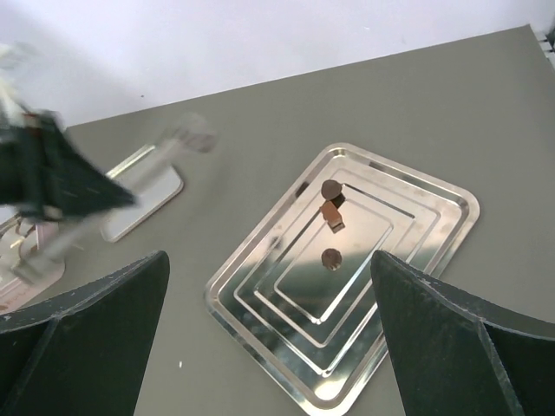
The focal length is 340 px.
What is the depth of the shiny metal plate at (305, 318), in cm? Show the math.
Actual span ~ 34.6 cm
Edges: (263, 368), (400, 166)
Span in the image = sqrt((400 - 263)**2 + (368 - 166)**2) = 244 px
Depth = focal length * actual span / span in the image = 340 * 34.6 / 244 = 48.2 cm
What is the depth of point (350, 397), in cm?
37.8
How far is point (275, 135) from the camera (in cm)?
65.3
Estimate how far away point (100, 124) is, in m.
0.90
